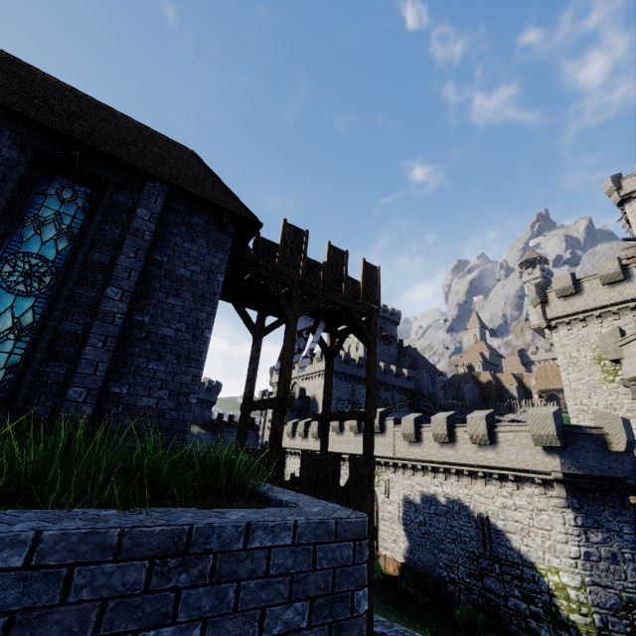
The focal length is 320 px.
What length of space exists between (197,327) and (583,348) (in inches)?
1157

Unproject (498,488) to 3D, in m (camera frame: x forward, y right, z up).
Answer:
(20.33, 11.53, -10.89)

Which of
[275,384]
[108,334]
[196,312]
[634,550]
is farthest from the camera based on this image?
[275,384]

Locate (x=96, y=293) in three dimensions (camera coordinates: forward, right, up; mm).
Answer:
(6227, -4329, 477)

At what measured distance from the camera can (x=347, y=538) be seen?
9.58 ft

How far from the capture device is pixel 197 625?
213 cm

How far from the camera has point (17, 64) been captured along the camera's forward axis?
795cm

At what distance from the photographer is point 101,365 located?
5.77 meters

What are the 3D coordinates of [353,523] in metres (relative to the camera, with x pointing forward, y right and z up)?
(3.00, 0.33, -1.93)

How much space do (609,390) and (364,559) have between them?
94.3 feet

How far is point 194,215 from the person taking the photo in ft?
26.5

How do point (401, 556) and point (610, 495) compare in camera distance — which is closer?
point (610, 495)

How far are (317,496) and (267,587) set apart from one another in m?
8.19

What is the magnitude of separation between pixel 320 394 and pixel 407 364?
24.0 metres

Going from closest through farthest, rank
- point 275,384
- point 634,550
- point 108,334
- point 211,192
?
point 108,334 < point 211,192 < point 634,550 < point 275,384

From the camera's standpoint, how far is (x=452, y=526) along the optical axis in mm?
22016

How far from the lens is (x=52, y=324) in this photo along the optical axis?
561cm

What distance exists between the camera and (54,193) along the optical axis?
6496mm

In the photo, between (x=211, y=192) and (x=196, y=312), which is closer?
(x=196, y=312)

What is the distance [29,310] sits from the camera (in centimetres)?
577

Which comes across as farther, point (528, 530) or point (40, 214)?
point (528, 530)

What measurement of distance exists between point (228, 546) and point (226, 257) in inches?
274

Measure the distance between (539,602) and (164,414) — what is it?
22.8m
